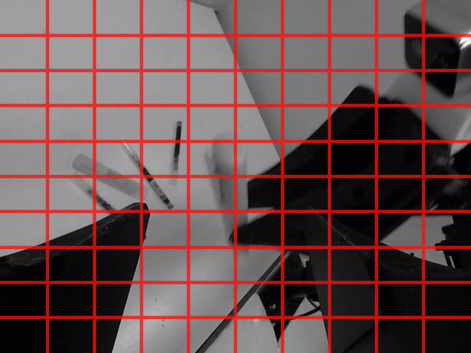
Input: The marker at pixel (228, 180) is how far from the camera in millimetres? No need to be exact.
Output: 147 millimetres
